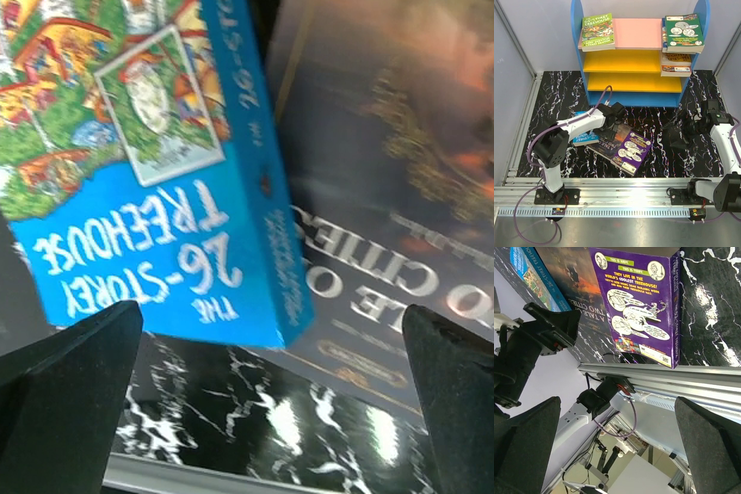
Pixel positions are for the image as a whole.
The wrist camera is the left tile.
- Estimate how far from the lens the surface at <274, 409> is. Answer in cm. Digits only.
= 26.3
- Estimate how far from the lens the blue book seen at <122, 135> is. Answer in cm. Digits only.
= 15.4
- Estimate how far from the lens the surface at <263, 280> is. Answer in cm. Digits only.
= 14.7
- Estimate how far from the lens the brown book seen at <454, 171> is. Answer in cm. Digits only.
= 13.6
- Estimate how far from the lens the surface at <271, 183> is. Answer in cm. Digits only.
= 14.5
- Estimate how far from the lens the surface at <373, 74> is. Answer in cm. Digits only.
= 13.0
